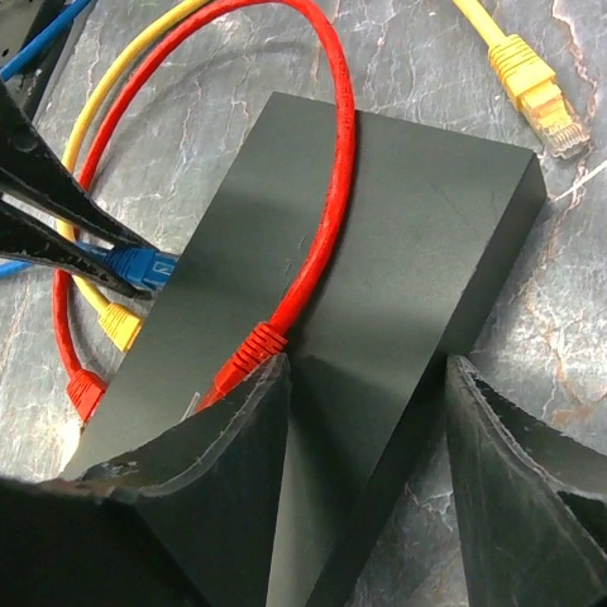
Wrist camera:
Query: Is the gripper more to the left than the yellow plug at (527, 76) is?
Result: yes
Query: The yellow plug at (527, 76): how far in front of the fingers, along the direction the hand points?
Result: The fingertips would draw level with the yellow plug at (527, 76) after a forward move of 7.9 centimeters.
